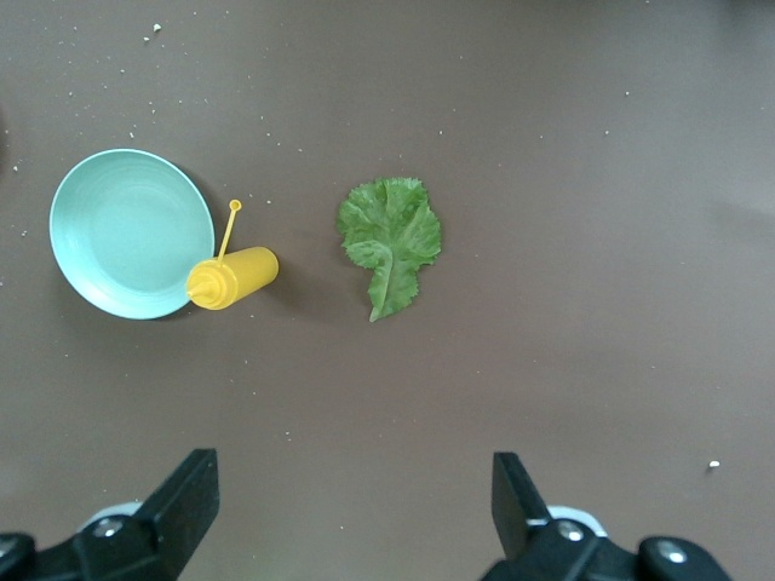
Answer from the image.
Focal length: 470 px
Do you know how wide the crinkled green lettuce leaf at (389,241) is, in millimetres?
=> That'd be about 110 mm.
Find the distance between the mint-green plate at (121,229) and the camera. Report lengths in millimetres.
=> Around 563 mm.
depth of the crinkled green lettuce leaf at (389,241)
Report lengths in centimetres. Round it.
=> Maybe 55 cm.
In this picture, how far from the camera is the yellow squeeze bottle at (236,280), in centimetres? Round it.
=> It's roughly 43 cm from the lens.
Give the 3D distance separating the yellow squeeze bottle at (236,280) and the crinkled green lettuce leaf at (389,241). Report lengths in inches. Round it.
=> Looks like 7 in.
